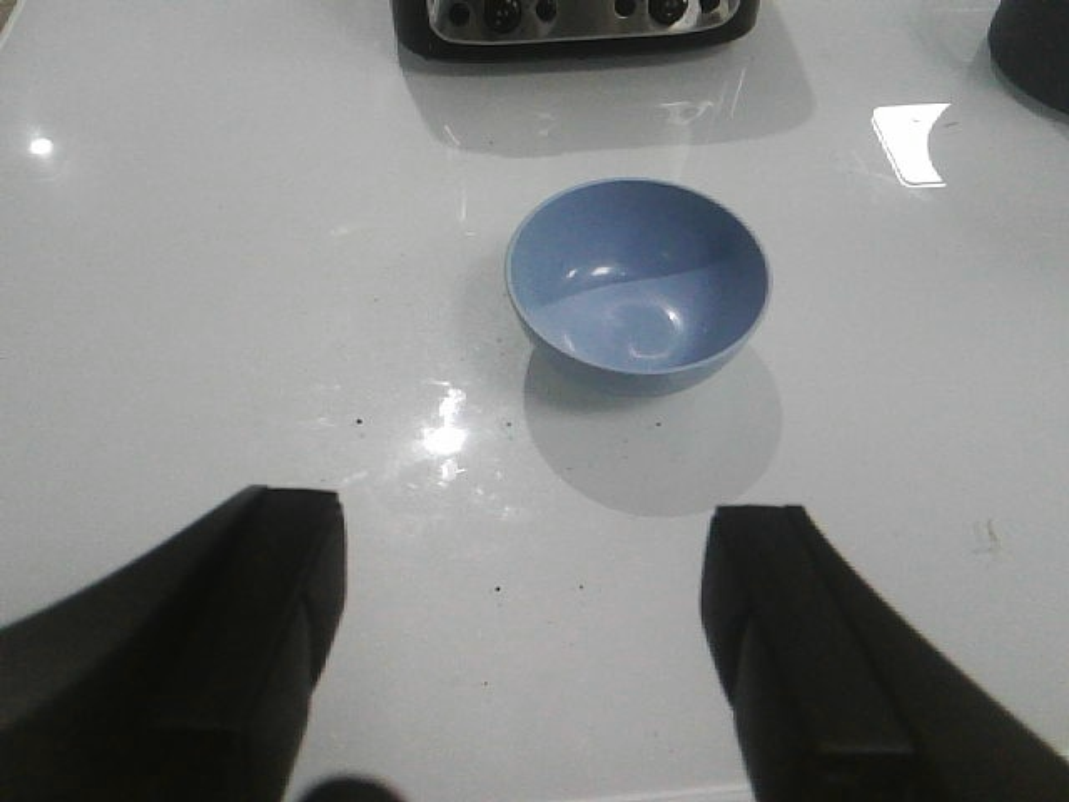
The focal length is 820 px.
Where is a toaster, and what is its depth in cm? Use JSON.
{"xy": [440, 29], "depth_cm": 58.0}
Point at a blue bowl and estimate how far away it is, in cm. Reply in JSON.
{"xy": [637, 276], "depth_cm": 47.8}
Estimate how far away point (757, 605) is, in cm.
9.0
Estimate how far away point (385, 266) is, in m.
0.49
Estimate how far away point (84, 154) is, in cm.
56.1
